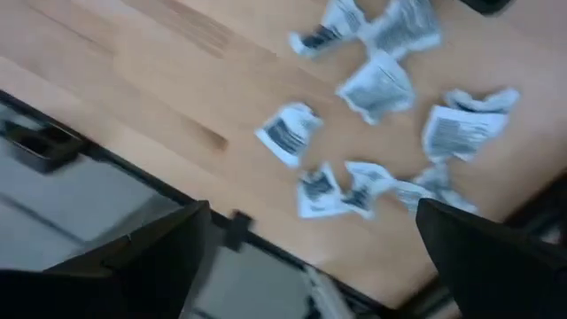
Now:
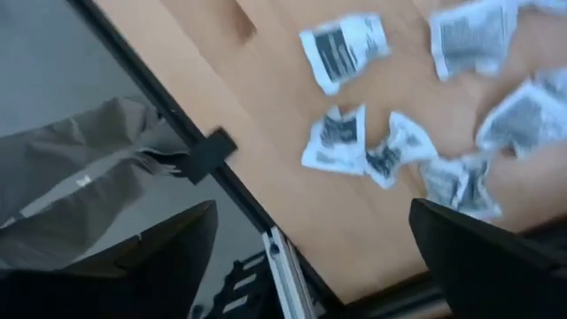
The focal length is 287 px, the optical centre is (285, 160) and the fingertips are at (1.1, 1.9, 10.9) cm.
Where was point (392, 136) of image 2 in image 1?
[354, 180]
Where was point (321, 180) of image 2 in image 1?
[322, 224]
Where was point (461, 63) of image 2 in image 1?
[379, 110]
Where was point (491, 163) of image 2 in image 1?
[447, 171]
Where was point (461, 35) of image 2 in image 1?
[363, 95]
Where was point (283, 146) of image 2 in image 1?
[284, 209]
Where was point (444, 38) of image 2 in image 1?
[354, 101]
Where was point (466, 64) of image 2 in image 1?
[383, 109]
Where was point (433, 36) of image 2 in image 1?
[346, 101]
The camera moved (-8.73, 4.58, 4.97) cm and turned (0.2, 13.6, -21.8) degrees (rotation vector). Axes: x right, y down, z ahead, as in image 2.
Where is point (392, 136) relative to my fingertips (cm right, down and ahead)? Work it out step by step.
In image 1: (354, 180)
Lens distortion: small
Without the rotation = (354, 180) rotated by (-0.2, -13.6, 21.8) degrees = (274, 191)
Disparity in x = 274 - 392 = -118 px
Pixels from centre = 274 - 285 = -11 px
Depth = (focal length * move right - pixels from centre * move ahead) / disparity = (287 * (-8.73) - (-11) * 4.97) / (-118) = (-2505.51 - (-54.67)) / (-118) = -2450.84 / (-118) = 20.8 cm
Right of the camera = (x - centre x) * depth / focal length = (392 - 285) * 20.8 / 287 = 7.8 cm
Down from the camera = (y - centre y) * depth / focal length = (136 - 160) * 20.8 / 287 = -1.7 cm
Offset = (right, down, depth) - fingertips = (7.8, -1.7, 20.8) - (1.1, 1.9, 10.9) = (6.7, -3.6, 9.9) cm
Between the fingers? no
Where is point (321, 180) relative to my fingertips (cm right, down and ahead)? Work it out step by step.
In image 1: (322, 224)
Lens distortion: small
Without the rotation = (322, 224) rotated by (-0.2, -13.6, 21.8) degrees = (228, 222)
Disparity in x = 228 - 321 = -93 px
Pixels from centre = 228 - 285 = -57 px
Depth = (focal length * move right - pixels from centre * move ahead) / disparity = (287 * (-8.73) - (-57) * 4.97) / (-93) = (-2505.51 - (-283.29)) / (-93) = -2222.22 / (-93) = 23.9 cm
Right of the camera = (x - centre x) * depth / focal length = (321 - 285) * 23.9 / 287 = 3.0 cm
Down from the camera = (y - centre y) * depth / focal length = (180 - 160) * 23.9 / 287 = 1.7 cm
Offset = (right, down, depth) - fingertips = (3.0, 1.7, 23.9) - (1.1, 1.9, 10.9) = (1.9, -0.2, 13.0) cm
Between the fingers? no
